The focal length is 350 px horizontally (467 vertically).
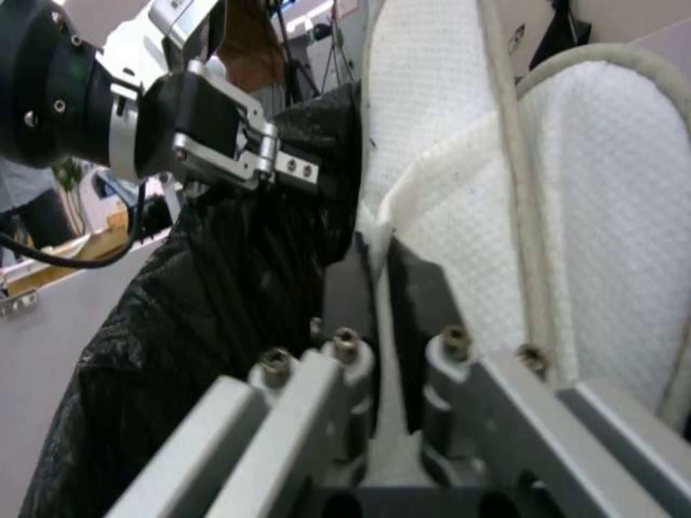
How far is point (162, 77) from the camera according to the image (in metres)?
0.190

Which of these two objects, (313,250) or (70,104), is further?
(313,250)

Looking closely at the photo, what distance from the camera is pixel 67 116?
0.585ft

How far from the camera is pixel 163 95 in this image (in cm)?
18.5

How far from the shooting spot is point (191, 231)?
21.1cm

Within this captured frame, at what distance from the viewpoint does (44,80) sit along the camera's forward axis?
17.3cm

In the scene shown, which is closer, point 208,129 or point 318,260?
point 208,129

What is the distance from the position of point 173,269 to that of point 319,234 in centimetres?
9.1

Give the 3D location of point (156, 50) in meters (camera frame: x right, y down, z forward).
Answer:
(-0.110, -0.091, 0.202)

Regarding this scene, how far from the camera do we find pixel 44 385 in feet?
1.562

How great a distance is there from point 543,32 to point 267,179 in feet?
5.247

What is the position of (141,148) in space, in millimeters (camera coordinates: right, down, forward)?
(-112, -46, 191)

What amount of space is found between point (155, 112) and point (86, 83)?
3.3 centimetres

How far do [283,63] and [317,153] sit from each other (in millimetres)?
1742

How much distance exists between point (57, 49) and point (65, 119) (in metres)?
0.026

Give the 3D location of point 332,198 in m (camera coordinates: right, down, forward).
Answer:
(-0.009, -0.030, 0.232)

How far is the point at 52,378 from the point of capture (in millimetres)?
477

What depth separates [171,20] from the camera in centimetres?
20.3

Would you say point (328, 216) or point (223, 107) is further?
point (328, 216)

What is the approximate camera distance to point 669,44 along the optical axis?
654mm

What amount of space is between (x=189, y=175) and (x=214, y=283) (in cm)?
5.0
